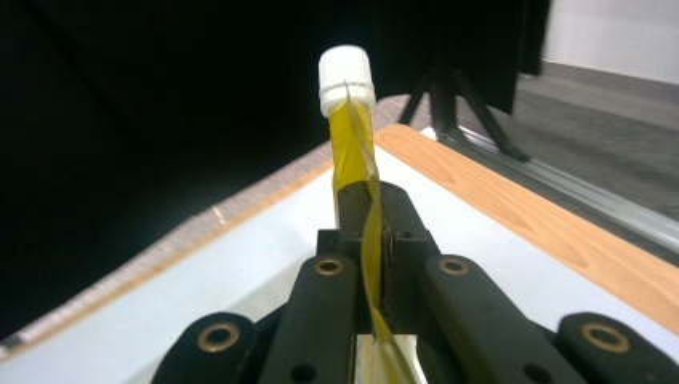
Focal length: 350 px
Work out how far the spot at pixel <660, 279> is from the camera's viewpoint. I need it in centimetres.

25.3cm

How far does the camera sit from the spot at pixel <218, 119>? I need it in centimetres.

110.5cm

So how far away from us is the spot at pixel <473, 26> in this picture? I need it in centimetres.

113.3cm

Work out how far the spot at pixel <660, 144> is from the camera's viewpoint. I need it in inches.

45.2in

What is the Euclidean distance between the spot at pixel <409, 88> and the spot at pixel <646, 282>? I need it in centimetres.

130.4cm

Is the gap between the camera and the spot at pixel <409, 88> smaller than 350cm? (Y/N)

Y

